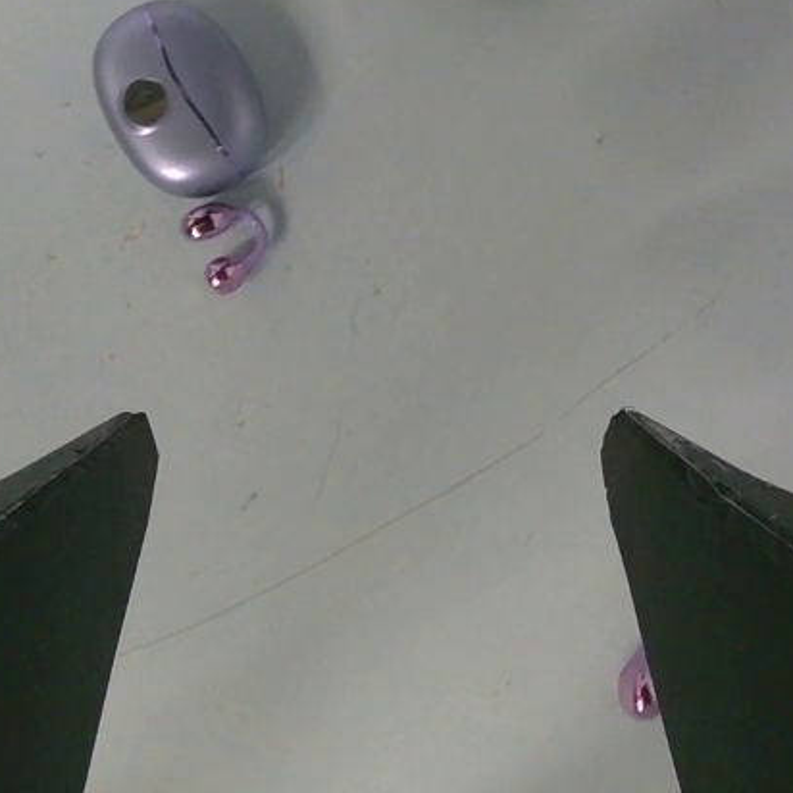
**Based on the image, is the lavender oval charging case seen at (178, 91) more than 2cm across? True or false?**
true

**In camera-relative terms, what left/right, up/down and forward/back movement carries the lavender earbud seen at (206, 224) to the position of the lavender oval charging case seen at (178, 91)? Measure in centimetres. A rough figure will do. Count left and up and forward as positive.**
[1, 4, -1]

